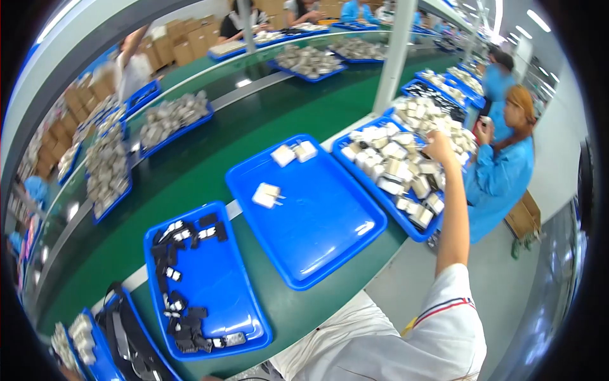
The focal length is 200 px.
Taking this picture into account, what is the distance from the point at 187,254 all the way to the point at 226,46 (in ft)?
4.20

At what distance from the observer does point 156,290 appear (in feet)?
1.01

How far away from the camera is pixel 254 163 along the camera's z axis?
47.8 cm

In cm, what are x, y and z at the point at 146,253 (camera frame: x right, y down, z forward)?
(-36.8, 16.3, 35.4)

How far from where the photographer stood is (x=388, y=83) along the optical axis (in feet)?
1.57

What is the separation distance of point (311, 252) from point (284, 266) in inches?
2.42

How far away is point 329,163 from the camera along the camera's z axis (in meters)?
0.47

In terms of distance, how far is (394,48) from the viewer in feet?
1.27

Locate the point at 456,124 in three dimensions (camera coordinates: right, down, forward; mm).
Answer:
(539, -211, 463)

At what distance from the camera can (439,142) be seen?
0.32 metres

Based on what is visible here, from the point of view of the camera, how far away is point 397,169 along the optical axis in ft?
1.25

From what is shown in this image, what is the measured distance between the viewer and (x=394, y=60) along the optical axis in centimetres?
41.4

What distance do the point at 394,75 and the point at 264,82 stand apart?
539 mm

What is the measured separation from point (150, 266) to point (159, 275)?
3.5 centimetres

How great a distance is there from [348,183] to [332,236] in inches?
5.01

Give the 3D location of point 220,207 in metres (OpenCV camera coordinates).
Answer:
(-0.171, 0.045, 0.415)

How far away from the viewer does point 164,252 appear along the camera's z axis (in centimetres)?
37.4
